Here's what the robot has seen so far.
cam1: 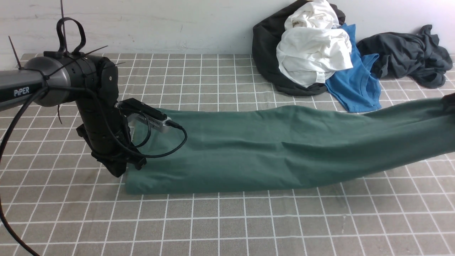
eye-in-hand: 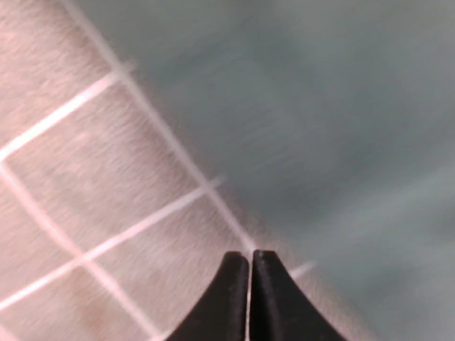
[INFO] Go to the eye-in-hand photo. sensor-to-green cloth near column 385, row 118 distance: 11.0 cm
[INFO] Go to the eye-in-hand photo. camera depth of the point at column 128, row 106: 11.6 cm
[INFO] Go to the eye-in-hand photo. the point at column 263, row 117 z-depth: 11.3 cm
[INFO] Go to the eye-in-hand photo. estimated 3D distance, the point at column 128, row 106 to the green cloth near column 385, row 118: 6.8 cm
